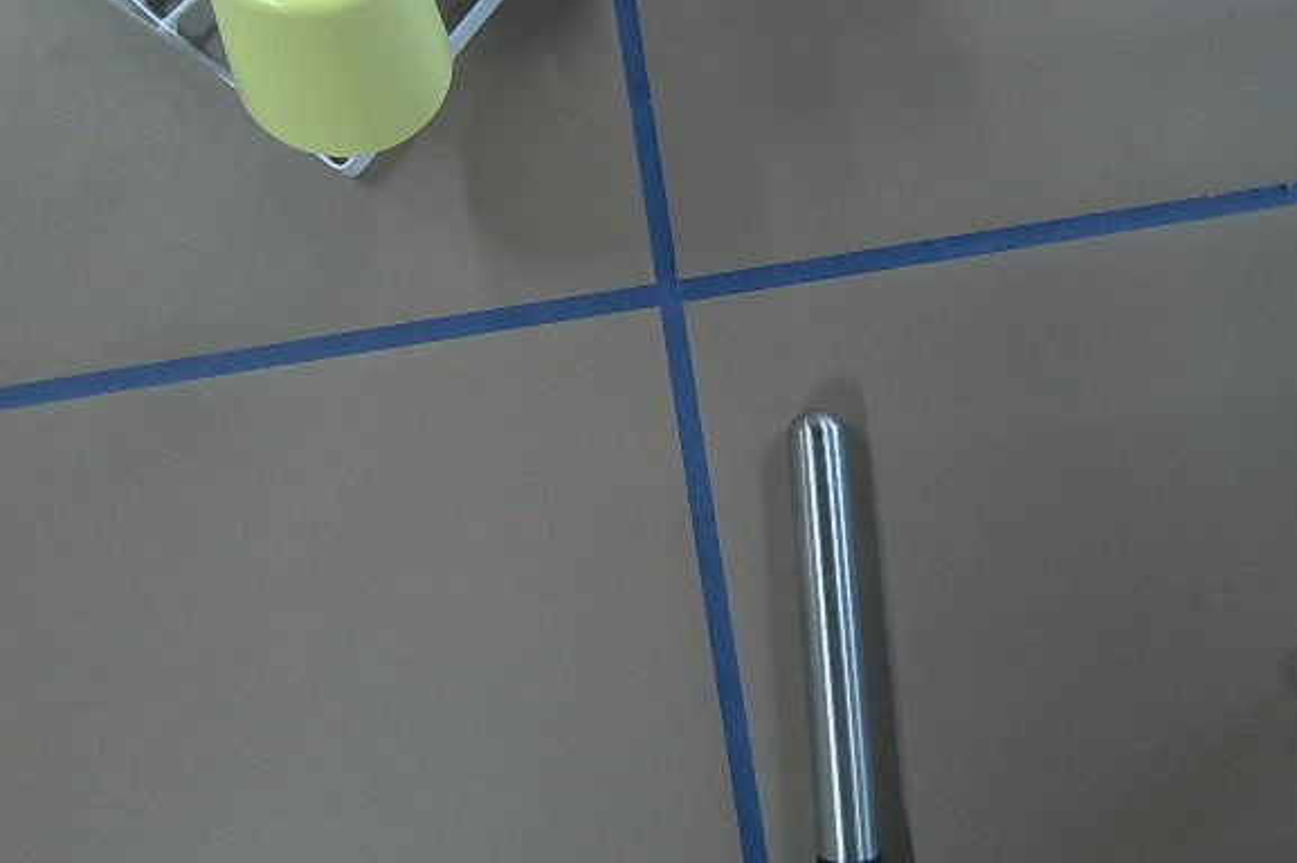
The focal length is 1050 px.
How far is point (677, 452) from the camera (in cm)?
44.2
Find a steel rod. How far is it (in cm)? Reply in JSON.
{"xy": [835, 639], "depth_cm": 41.5}
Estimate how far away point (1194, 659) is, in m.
0.427
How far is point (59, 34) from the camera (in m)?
0.467
